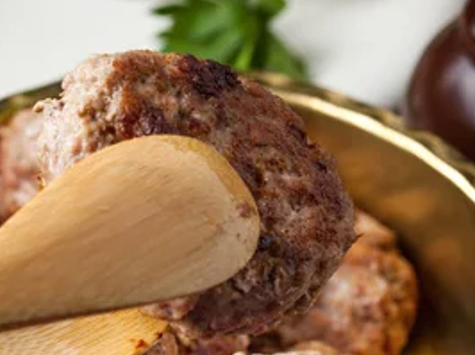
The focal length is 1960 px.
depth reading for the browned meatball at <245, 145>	0.340 metres
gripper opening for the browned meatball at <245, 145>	0.056 metres
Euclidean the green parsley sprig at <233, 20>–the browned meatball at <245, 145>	0.190 metres
